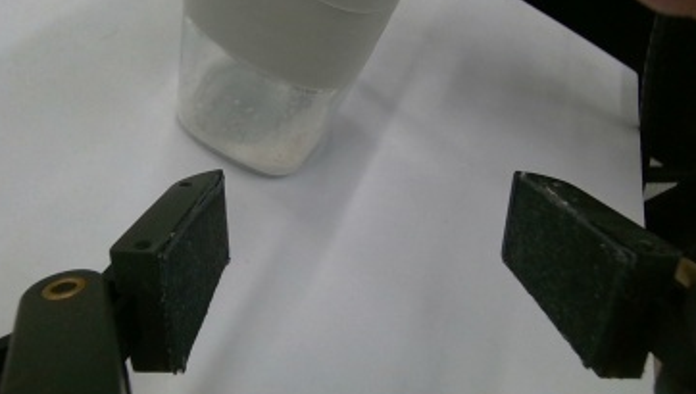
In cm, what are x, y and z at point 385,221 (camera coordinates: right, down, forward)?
(1.9, 1.3, 22.1)

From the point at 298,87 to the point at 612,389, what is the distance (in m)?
0.223

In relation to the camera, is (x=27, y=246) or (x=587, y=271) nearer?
(x=587, y=271)

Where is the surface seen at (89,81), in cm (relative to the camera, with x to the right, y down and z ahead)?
(-12.7, -5.6, 19.5)

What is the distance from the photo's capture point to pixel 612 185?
314mm

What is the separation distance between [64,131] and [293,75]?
0.113 meters

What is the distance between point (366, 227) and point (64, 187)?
0.453 ft

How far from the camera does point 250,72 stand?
0.494 feet

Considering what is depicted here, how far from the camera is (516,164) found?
0.284m

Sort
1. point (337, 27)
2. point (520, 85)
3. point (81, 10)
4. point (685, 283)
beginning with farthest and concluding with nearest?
point (520, 85), point (81, 10), point (337, 27), point (685, 283)

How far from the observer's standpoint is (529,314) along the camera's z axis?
228 mm

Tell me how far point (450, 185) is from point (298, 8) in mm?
154

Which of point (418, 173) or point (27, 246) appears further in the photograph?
point (418, 173)

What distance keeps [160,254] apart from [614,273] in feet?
0.252

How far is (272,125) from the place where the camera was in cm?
17.4

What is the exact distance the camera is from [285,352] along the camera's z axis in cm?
17.0

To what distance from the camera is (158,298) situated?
66mm

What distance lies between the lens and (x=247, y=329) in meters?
0.169

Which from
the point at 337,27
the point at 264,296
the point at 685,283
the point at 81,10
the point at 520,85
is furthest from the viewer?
the point at 520,85

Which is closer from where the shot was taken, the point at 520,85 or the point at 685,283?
the point at 685,283

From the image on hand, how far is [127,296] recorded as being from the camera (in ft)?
0.215

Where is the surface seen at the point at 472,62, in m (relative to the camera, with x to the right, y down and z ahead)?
(0.094, -0.103, 0.322)

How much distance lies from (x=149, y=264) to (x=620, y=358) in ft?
0.273
